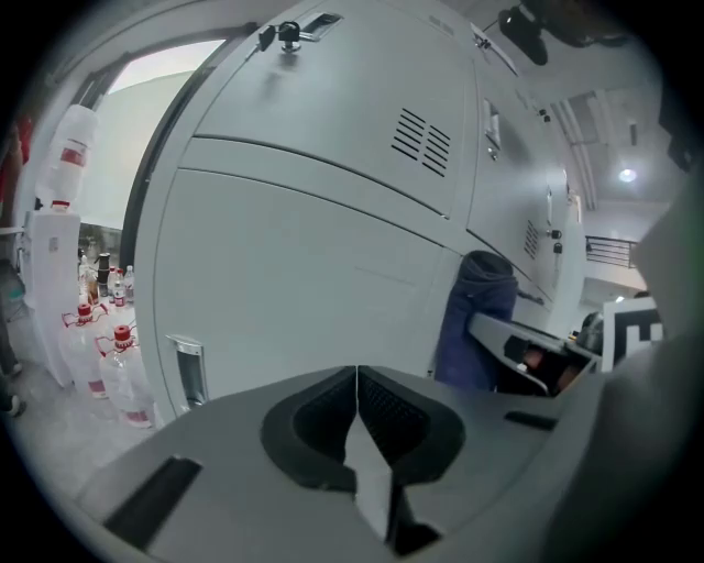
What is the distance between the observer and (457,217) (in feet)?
0.52

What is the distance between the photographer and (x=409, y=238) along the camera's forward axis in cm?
14.7

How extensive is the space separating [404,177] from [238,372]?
0.781 ft

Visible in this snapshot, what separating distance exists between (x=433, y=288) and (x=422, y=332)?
0.05 meters

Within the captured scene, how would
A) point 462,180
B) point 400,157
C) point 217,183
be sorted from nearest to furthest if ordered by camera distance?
point 217,183
point 400,157
point 462,180

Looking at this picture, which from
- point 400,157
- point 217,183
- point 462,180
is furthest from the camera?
point 462,180

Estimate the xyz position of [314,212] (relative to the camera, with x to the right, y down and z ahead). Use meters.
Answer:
(-0.031, -0.054, 0.121)

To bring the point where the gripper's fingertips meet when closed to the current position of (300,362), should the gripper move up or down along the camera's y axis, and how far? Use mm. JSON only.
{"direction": "down", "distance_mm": 21}

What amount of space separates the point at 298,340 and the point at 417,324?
0.12 m

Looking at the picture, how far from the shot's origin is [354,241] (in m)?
0.13

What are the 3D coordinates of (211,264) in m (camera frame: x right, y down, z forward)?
(-0.111, -0.013, 0.106)

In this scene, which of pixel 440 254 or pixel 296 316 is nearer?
pixel 296 316

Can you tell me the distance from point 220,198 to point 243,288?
73 mm

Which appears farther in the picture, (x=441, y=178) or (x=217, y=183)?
(x=441, y=178)

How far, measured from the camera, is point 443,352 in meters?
0.17

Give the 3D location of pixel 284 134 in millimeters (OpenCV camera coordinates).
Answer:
(-56, -119, 102)

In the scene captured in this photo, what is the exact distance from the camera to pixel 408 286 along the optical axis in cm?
15.6

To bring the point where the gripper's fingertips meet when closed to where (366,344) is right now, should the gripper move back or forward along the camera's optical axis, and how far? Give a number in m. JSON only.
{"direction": "forward", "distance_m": 0.045}

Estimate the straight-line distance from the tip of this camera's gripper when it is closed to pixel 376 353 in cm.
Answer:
5.6

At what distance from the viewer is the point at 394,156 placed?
12.9 centimetres

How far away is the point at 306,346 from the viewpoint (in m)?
0.14

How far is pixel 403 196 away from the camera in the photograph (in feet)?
0.45

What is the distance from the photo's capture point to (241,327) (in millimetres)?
120

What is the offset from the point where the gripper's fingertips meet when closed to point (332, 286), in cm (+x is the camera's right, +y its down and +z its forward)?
(-2.5, -4.9, 2.6)

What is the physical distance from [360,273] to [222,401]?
12.4 centimetres

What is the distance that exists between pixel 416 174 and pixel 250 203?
149mm
